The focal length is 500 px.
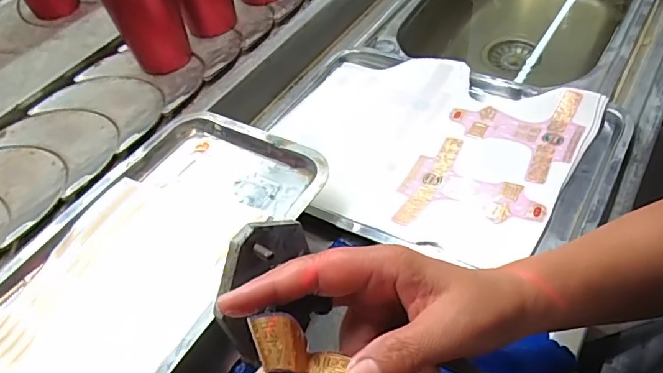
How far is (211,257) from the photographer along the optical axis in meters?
0.440

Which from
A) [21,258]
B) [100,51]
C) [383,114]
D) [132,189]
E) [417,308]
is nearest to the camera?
[417,308]

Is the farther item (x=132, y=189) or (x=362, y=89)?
(x=362, y=89)

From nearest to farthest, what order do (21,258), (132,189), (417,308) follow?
(417,308) < (21,258) < (132,189)

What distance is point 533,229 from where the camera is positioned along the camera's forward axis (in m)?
0.457

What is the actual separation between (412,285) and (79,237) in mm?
363

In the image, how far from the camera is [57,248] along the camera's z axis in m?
0.468

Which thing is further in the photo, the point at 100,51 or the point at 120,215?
the point at 100,51

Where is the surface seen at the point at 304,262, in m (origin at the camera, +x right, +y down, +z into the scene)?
(-0.012, 0.036, 0.230)

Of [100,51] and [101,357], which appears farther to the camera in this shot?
[100,51]

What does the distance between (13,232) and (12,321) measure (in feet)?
0.470

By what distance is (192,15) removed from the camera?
2.402 ft

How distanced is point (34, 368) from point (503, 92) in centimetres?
55.3

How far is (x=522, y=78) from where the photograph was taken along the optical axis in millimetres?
777

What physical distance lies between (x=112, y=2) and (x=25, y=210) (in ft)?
0.940

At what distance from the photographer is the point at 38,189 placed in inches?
22.54

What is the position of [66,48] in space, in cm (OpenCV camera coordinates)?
(-37.6, -19.3, 75.6)

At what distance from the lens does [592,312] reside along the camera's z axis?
0.289 metres

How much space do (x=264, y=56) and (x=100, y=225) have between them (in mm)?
318

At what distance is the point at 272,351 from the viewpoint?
0.687 feet

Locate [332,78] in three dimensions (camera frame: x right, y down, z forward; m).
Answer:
(0.003, -0.138, 0.663)

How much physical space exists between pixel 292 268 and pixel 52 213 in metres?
0.416

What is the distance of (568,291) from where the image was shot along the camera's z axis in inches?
10.65
